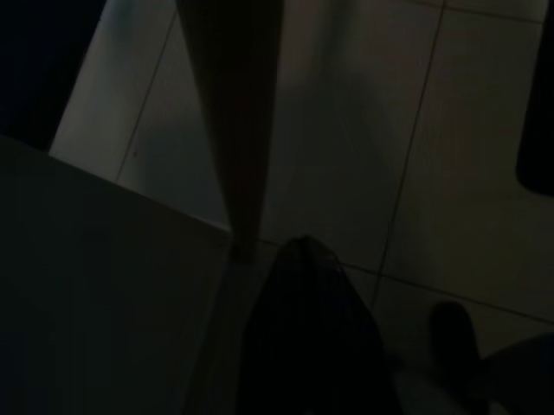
Camera-to-spot at pixel (87, 110) range? Around 31.8 in
depth of the spot at pixel (163, 102) Around 30.9 in
How far does the camera sit from the spot at pixel (98, 116)? Around 31.5 in
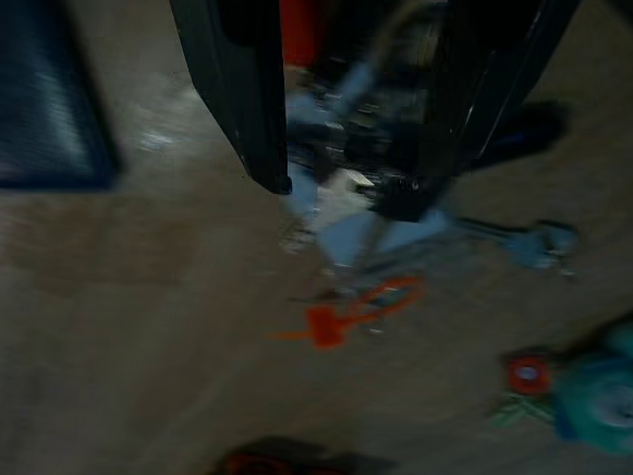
Camera-to-spot at pixel (10, 270) range? Around 8.4 in
depth of the spot at pixel (373, 265) Around 8.5 in
How far does the camera sit from the spot at pixel (104, 214)? Around 7.5 in
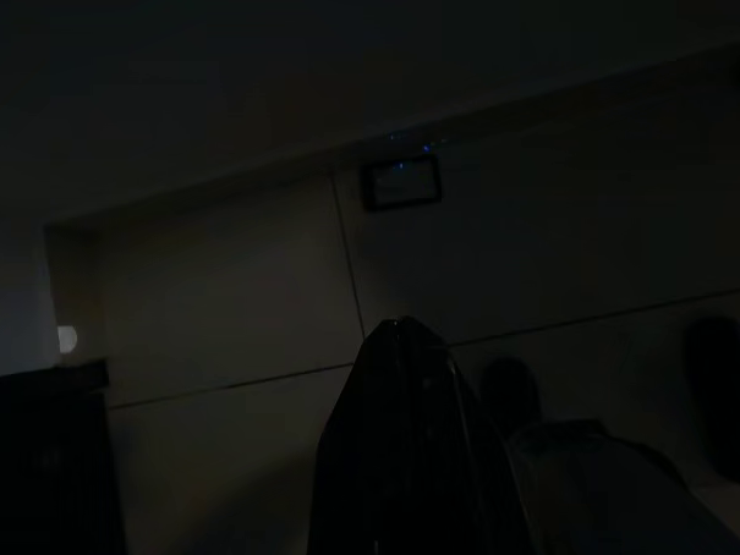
Camera-to-spot at pixel (114, 443) range? Around 29.2 in
depth of the spot at pixel (417, 110) Around 21.9 in
How far does the camera sit from the spot at pixel (269, 372)? Around 27.7 in
